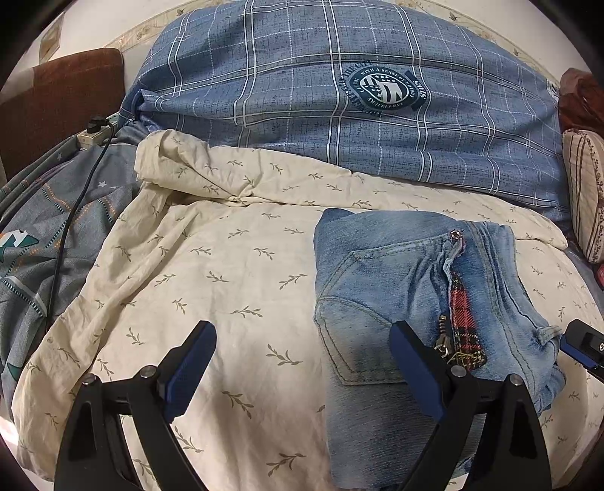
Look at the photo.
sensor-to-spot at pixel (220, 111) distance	29.6 cm.
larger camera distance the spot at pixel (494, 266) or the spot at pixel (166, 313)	The spot at pixel (166, 313).
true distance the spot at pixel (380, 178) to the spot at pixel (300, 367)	32.3 cm.
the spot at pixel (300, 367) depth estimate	15.3 cm.
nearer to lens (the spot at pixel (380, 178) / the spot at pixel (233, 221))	The spot at pixel (233, 221).
